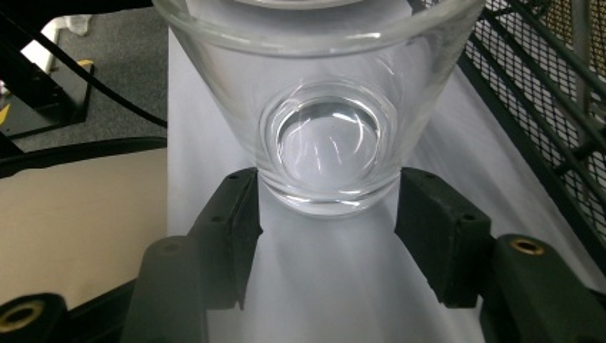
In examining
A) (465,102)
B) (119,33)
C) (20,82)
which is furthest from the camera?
(119,33)

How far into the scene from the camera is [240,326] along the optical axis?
10.6 cm

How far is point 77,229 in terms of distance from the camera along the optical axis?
0.208 m

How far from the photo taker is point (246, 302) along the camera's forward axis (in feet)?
0.361

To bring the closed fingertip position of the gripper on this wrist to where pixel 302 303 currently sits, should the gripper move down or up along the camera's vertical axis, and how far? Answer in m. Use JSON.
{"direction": "down", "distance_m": 0.040}

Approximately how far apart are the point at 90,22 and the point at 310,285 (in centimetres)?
178.0

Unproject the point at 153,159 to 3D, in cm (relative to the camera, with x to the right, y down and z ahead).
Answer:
(-12.3, -1.0, 25.6)

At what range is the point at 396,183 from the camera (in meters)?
0.108

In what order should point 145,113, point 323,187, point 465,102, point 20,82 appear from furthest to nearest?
point 20,82, point 145,113, point 465,102, point 323,187

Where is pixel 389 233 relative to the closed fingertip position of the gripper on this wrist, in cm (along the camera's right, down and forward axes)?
(2.4, 1.7, 0.5)

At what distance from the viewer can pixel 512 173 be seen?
124 mm

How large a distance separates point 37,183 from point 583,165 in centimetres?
30.5

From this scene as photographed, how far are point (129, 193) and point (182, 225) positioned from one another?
0.449 ft

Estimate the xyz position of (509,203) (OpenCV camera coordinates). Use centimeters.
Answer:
(7.9, 1.3, 11.8)

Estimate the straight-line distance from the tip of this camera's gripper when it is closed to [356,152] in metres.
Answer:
0.018

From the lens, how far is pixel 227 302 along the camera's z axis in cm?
7.5

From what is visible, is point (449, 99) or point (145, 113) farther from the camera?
point (145, 113)

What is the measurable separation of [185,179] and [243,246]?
70 mm

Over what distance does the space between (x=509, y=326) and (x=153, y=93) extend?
1.269 metres

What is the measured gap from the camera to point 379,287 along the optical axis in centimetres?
10.8

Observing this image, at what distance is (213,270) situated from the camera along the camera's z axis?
7.2cm

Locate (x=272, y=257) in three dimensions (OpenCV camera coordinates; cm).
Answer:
(-1.1, 3.3, 11.7)

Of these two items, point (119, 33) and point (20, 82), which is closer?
point (20, 82)

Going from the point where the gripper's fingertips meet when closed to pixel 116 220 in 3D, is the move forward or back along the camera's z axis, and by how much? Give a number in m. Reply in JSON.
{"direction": "forward", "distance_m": 0.103}

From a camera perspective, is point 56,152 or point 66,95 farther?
point 66,95

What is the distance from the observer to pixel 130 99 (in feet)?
3.735

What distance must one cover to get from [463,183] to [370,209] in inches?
1.87
